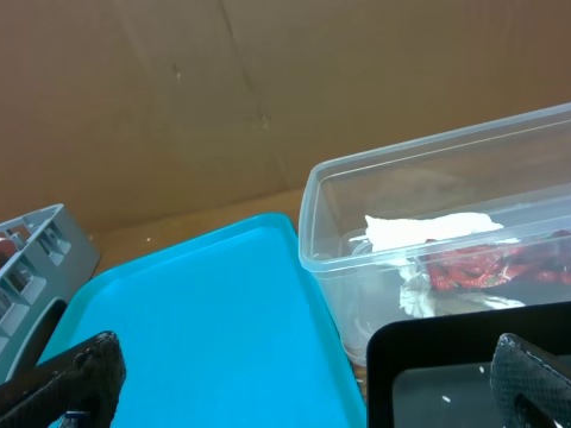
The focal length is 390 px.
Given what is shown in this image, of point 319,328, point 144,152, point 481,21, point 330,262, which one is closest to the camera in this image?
point 330,262

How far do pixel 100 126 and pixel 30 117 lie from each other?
0.381 ft

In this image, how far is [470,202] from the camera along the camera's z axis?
0.417 metres

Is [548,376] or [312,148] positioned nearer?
[548,376]

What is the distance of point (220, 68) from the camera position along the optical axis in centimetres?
55.9

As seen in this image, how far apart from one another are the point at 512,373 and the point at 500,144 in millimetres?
359

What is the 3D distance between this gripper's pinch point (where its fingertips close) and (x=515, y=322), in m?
0.214

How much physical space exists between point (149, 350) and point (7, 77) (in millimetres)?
498

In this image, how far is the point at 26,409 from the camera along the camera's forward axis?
6.6cm

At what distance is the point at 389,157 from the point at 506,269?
17.3cm

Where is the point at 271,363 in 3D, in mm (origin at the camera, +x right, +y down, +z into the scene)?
(-11, 126, 328)

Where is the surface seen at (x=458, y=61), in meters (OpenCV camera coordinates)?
(0.236, -0.209, 0.511)

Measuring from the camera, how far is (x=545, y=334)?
0.802ft

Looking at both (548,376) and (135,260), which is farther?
(135,260)

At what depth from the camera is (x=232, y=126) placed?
59.9cm

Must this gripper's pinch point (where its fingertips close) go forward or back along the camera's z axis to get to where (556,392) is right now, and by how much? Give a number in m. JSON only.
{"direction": "back", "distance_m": 0.027}

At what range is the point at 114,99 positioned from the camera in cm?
60.2

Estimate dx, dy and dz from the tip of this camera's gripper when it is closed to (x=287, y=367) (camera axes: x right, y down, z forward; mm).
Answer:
(-3, 92, 222)

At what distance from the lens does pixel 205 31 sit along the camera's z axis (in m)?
0.537

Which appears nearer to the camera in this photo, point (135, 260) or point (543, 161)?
point (543, 161)

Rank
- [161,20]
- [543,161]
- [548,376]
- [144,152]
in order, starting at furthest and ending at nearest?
[144,152] → [161,20] → [543,161] → [548,376]

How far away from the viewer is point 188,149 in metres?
0.626

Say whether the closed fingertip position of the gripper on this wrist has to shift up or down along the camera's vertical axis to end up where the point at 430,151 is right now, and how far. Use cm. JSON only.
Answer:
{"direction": "up", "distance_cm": 9.9}

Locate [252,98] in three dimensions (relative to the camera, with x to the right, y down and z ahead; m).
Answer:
(-0.048, -0.172, 0.574)

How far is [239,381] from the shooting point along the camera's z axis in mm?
323

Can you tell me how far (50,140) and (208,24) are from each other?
1.100 feet

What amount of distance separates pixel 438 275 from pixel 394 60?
370 millimetres
